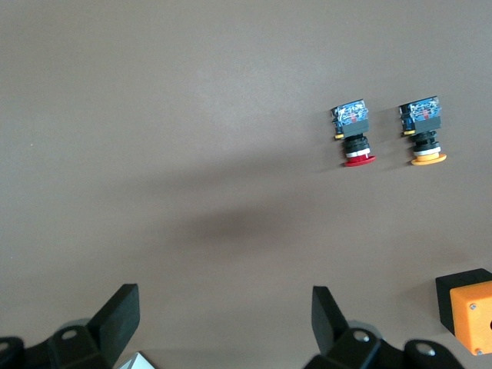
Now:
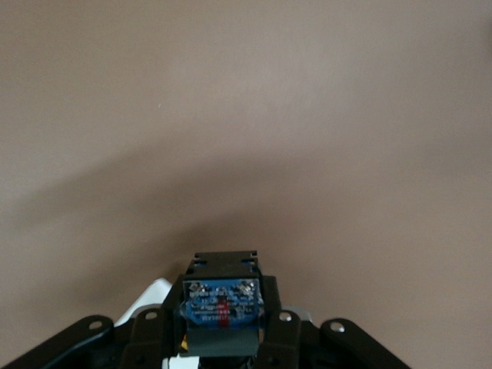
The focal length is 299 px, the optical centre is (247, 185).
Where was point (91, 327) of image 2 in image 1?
on the gripper
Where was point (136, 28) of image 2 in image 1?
[13, 77]
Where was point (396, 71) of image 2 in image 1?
[235, 143]
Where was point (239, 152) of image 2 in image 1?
[99, 193]
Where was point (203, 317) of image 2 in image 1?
moved
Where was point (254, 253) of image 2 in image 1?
moved
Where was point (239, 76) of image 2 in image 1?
[102, 129]
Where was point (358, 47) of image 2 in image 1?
[204, 119]
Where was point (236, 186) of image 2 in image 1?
[95, 221]
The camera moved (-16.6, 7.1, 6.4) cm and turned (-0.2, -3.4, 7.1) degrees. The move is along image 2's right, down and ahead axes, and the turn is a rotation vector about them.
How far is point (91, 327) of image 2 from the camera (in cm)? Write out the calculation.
Same point in image 1: it moves with the camera, so can't triangulate
Depth by eye ≈ 10.7 cm
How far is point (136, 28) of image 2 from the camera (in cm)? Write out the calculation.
Same point in image 1: (13, 77)
Lens distortion: small
Without the rotation = (13, 77) rotated by (0.2, 3.4, -7.1) degrees = (29, 108)
Disparity in x = 29 − 136 = -107 px
Pixels from centre = 29 − 247 = -218 px
Depth = (focal length × move right − pixels from centre × move ahead) ÷ disparity = (299 × (-16.6) − (-218) × 6.4) ÷ (-107) = (-4963.4 − (-1395.2)) ÷ (-107) = -3568.2 ÷ (-107) = 33.3 cm
